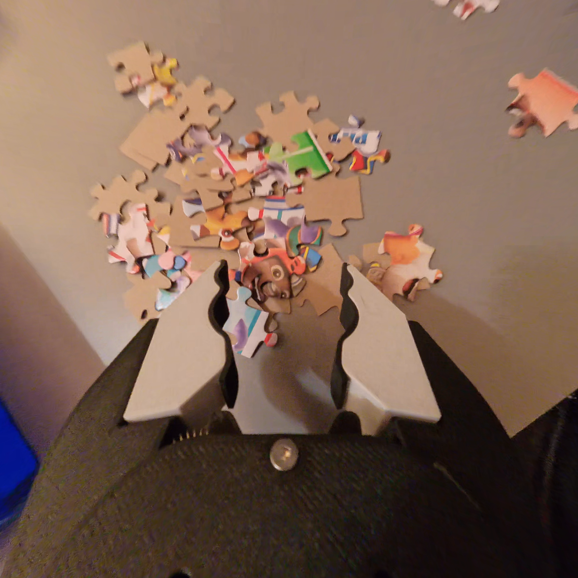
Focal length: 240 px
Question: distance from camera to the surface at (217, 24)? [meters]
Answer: Its depth is about 0.197 meters.

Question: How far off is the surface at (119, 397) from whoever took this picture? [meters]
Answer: I'd say 0.064 meters.

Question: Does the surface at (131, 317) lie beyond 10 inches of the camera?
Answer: no

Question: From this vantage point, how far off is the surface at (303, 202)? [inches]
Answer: Approximately 6.7 inches.

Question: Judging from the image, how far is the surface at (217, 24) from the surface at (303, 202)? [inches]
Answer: Just about 6.7 inches.

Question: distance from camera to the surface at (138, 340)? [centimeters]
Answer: Maybe 8.2 centimeters.

